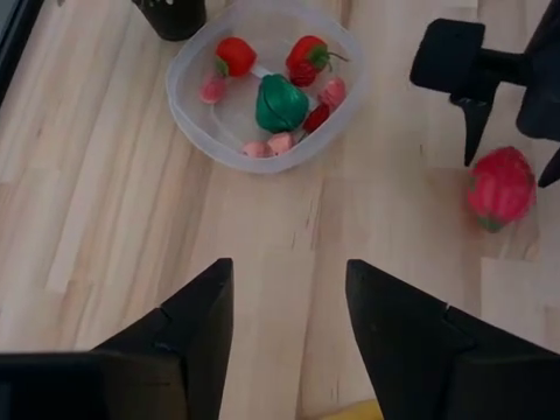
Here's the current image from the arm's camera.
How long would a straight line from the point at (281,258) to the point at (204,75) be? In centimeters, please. 20.3 centimeters or so.
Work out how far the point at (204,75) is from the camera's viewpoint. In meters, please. The camera is 0.385 meters from the point at (204,75).
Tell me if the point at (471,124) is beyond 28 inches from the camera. No
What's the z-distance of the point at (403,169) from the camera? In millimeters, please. 364 millimeters.
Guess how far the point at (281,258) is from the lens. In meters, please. Depth: 0.344 meters.
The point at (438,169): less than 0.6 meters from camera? Yes
